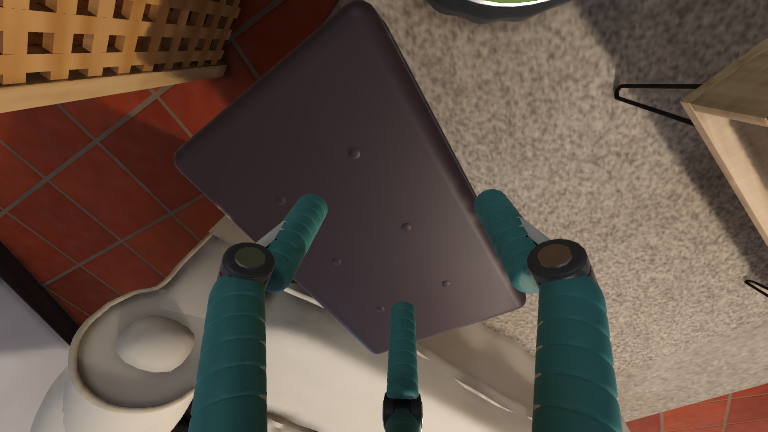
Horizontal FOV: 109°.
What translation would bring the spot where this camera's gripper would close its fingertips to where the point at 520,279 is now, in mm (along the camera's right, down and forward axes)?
(32, 0, -50)

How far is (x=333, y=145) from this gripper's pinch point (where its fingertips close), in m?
0.222

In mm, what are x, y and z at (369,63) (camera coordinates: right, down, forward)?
(-14, -150, 271)

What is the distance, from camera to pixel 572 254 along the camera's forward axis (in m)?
0.069

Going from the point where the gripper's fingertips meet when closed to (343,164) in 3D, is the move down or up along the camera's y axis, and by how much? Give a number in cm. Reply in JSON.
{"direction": "up", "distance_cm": 7.9}

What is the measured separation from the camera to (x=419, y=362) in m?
0.718

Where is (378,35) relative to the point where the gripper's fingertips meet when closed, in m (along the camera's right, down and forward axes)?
(-0.013, -0.190, 0.134)

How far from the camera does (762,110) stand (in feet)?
1.084

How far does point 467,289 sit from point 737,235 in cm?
108.3

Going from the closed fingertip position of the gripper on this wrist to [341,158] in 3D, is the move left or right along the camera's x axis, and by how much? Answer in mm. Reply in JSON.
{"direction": "left", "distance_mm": 58}

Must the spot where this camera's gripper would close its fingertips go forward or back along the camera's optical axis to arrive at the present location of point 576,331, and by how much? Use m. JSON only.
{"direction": "back", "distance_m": 0.071}

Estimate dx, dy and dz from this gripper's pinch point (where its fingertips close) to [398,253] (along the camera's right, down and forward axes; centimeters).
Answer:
(1.3, 3.6, 26.5)

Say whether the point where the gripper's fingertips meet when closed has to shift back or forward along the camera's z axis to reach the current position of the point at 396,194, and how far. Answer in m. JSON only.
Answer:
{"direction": "forward", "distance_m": 0.216}

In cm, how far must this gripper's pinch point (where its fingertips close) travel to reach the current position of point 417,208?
22.9

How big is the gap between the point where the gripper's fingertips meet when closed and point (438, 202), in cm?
22.9

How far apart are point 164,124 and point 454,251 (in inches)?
35.35

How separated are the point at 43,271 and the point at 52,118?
0.781 m

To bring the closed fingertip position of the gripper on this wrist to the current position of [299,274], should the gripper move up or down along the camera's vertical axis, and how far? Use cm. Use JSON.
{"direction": "down", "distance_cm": 7.3}

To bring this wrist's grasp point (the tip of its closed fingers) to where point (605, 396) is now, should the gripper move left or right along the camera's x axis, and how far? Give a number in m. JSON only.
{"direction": "right", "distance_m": 0.032}

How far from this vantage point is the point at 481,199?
0.372ft
